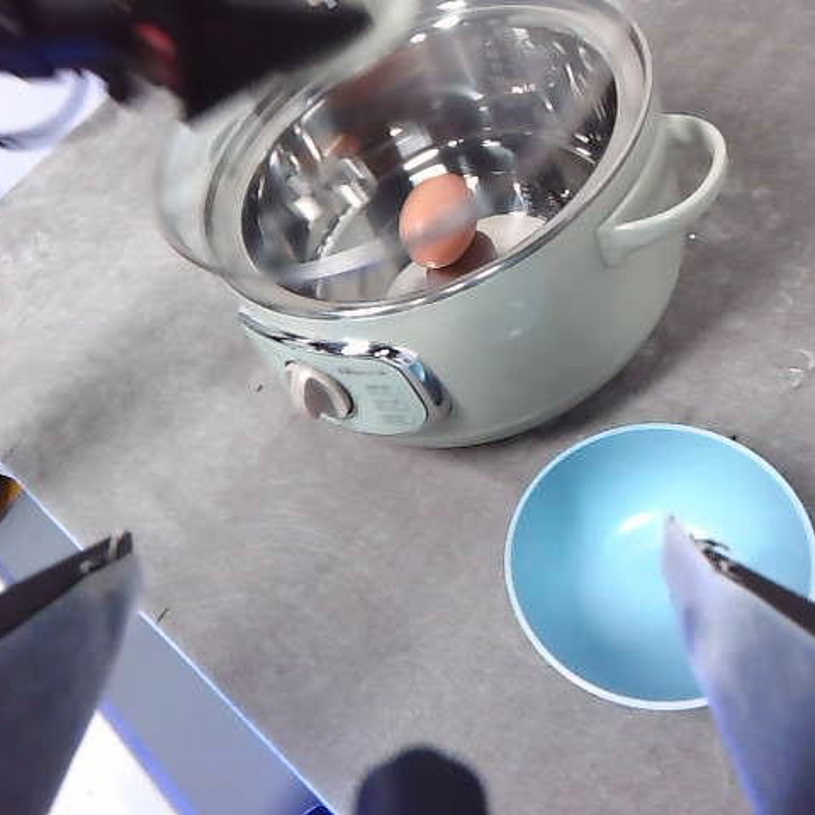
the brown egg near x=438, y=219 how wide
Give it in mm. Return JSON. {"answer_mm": 43}
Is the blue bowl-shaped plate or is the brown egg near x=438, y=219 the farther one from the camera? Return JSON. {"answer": "brown egg"}
